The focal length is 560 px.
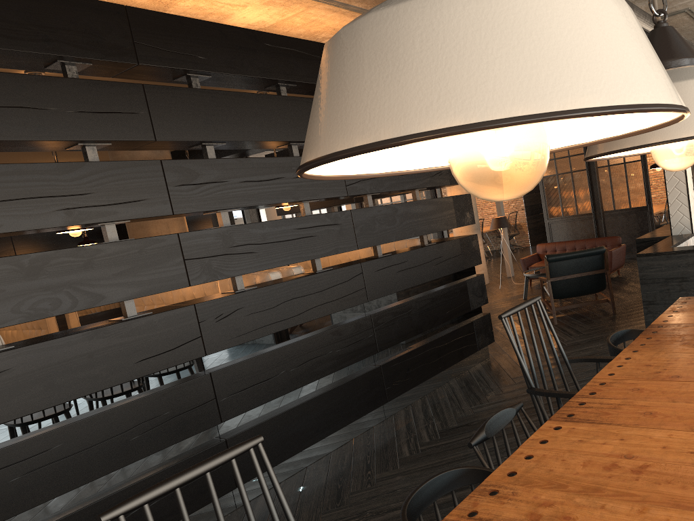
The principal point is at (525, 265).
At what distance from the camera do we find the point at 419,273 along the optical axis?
15.1ft

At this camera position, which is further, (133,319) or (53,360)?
(133,319)

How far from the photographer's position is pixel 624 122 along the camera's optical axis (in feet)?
2.07

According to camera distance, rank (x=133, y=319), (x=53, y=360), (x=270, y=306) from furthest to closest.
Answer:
(x=270, y=306) → (x=133, y=319) → (x=53, y=360)

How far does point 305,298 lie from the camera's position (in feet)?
11.9

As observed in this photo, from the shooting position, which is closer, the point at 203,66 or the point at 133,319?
the point at 133,319

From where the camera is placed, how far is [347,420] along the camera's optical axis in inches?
152

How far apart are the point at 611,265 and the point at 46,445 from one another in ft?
22.6

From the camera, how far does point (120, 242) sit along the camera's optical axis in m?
2.74

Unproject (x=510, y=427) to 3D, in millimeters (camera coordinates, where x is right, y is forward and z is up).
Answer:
(-97, 3740, -1070)

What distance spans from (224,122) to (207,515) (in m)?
2.19

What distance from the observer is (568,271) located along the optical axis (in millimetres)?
6403

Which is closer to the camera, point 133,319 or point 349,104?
point 349,104

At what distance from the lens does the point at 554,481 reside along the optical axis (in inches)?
55.9

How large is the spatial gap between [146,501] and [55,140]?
7.24 ft

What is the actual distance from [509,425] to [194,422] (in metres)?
1.85

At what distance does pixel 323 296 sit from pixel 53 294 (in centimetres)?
147

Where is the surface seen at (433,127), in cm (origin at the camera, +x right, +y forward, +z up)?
(-6, 37, 9)

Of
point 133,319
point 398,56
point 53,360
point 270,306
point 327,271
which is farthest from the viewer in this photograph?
point 327,271

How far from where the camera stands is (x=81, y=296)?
259 cm

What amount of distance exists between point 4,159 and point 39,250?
5.40ft

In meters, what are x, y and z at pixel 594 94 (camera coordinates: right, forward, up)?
(0.05, 0.38, 0.12)

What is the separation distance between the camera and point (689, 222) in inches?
232
